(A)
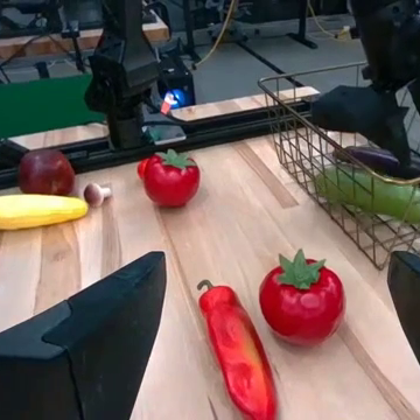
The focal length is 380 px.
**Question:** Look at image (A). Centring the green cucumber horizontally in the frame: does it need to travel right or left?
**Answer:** left

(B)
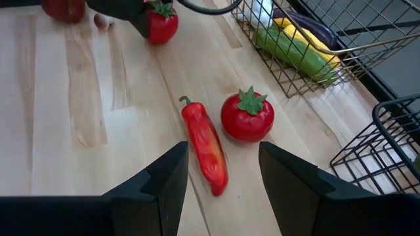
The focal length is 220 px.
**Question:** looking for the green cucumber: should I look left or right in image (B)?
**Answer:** right

